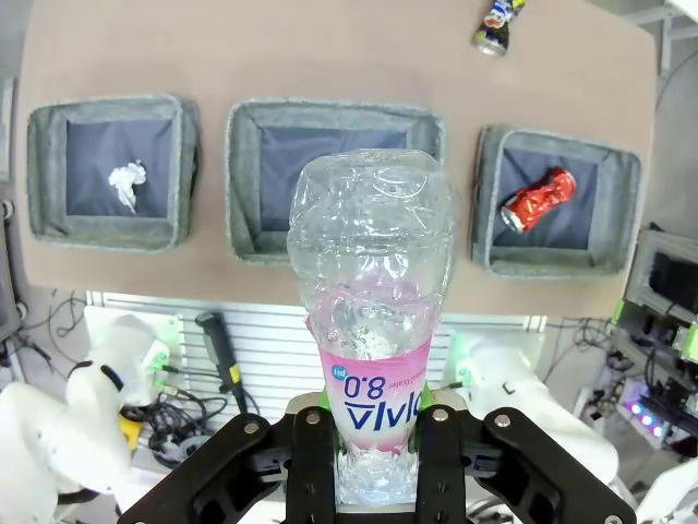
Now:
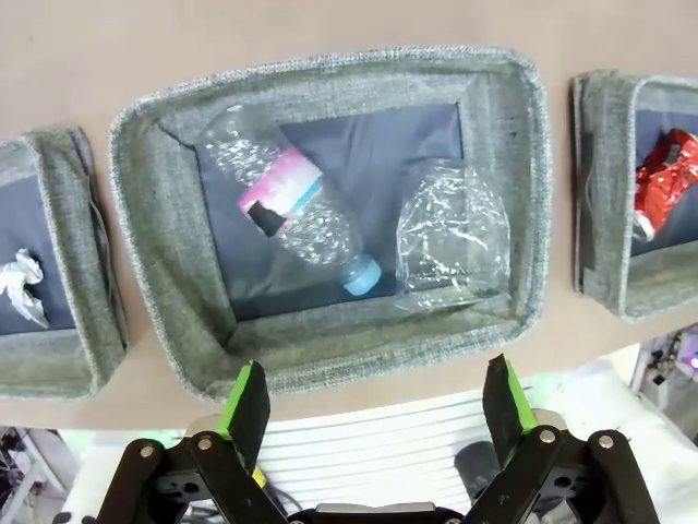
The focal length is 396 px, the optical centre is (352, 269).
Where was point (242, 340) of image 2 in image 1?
[262, 240]
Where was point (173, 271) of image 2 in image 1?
[236, 190]
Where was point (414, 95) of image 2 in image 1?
[383, 125]
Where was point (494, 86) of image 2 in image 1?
[427, 126]
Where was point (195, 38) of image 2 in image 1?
[273, 70]
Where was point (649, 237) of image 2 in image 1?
[519, 230]
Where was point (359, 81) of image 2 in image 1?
[354, 112]
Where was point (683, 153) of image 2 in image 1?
[556, 181]
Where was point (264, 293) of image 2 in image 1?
[280, 216]
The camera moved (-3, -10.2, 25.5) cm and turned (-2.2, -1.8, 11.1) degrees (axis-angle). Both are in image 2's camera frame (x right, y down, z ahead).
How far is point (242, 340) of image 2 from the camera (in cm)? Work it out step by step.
In image 1: (262, 240)
Lens distortion: small
With the camera's turn undone = (262, 240) rotated by (2.2, 1.8, -11.1) degrees = (269, 242)
Shift in y = 242 - 340 = -98 px
Pixels from centre = 242 - 269 = -27 px
Depth = (focal length × move down - pixels from centre × move ahead) / shift = (396 × (-10.2) - (-27) × 25.5) / (-98) = (-4039.2 - (-688.5)) / (-98) = -3350.7 / (-98) = 34.2 cm
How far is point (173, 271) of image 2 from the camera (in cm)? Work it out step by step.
In image 1: (236, 190)
Lens distortion: too large to triangulate
Depth by eye ≈ 28.2 cm
